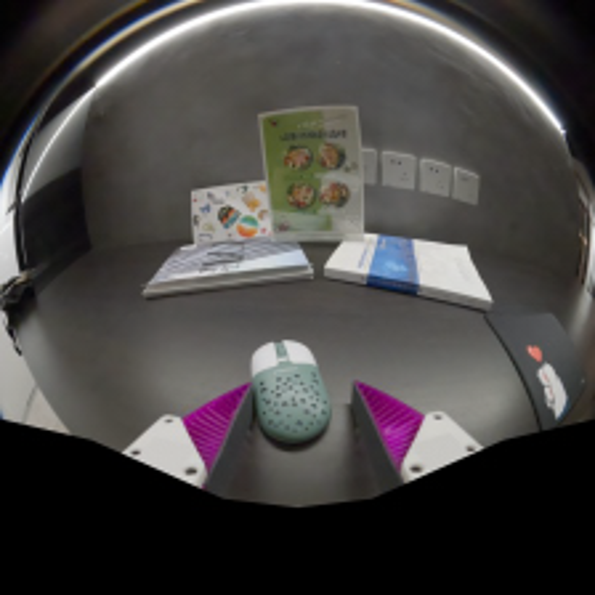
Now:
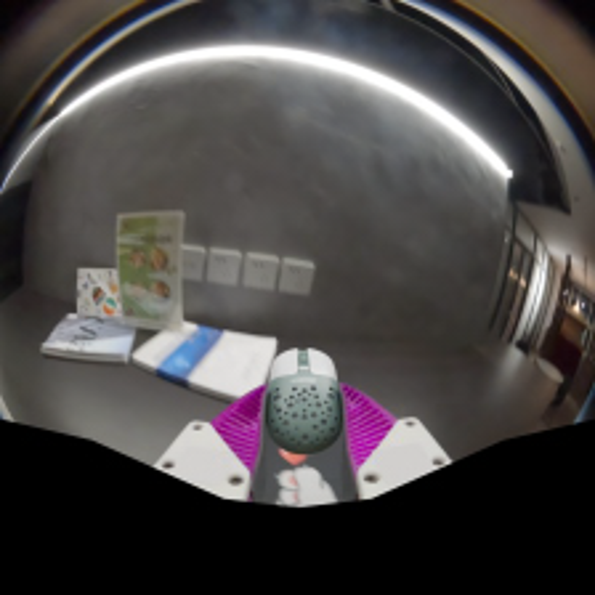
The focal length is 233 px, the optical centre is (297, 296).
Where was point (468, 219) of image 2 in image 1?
out of view
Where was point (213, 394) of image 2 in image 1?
[446, 298]
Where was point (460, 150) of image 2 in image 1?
out of view
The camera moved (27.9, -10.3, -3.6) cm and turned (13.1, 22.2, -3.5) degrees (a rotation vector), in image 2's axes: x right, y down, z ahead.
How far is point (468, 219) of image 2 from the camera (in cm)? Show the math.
Same point in image 1: out of view, so can't triangulate
Depth by eye: about 74.1 cm
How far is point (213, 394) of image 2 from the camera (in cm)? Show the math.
Same point in image 1: (446, 298)
Lens distortion: too large to triangulate
Depth by eye: about 43.0 cm
